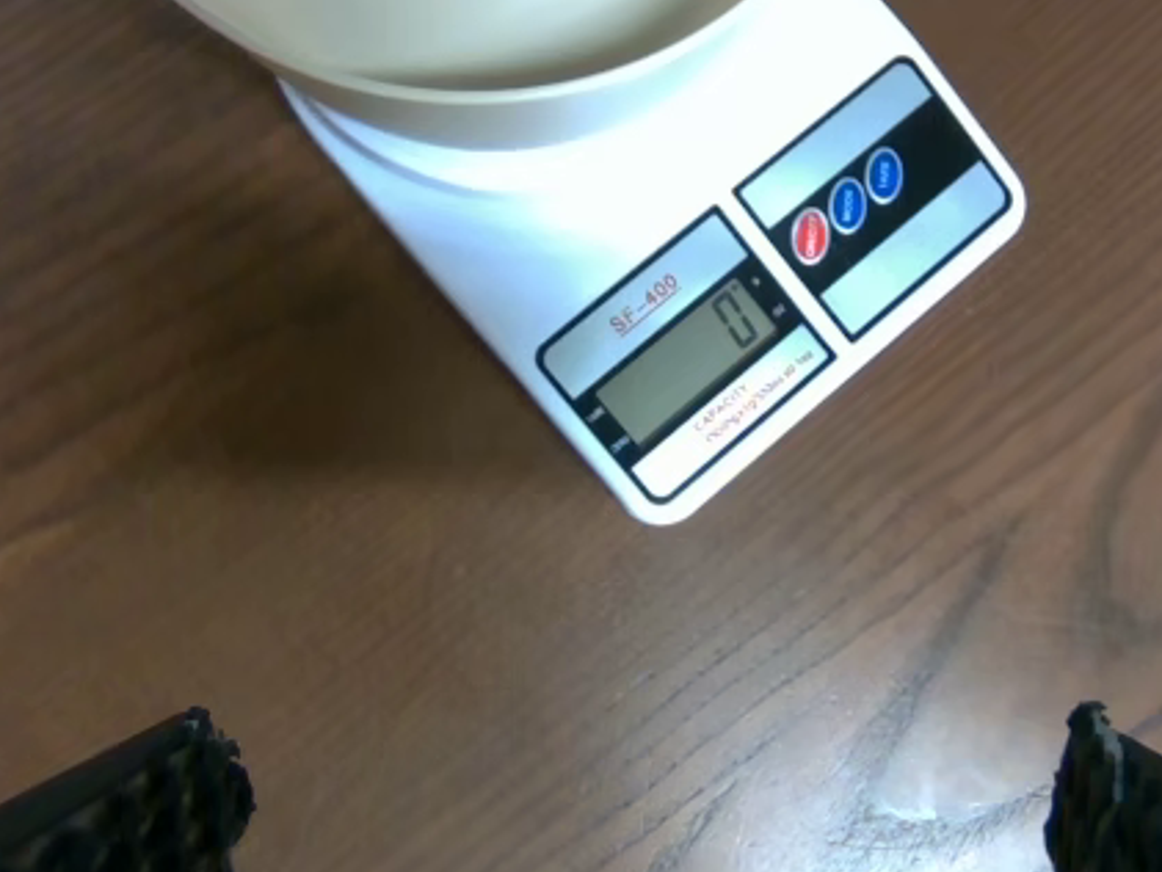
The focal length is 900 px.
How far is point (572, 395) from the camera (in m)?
0.25
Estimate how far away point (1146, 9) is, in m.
0.29
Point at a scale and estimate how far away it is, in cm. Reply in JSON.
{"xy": [688, 263], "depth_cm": 25.1}
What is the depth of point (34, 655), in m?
0.25
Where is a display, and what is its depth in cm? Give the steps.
Position in the image: (724, 327)
Endpoints: (617, 418), (758, 302)
Size in the image = sqrt((758 - 617)**2 + (418 - 302)**2) = 183 px
Physical size ~ 5.2 cm
Depth = focal length * physical size / size in the image = 900 * 5.2 / 183 = 25.6 cm
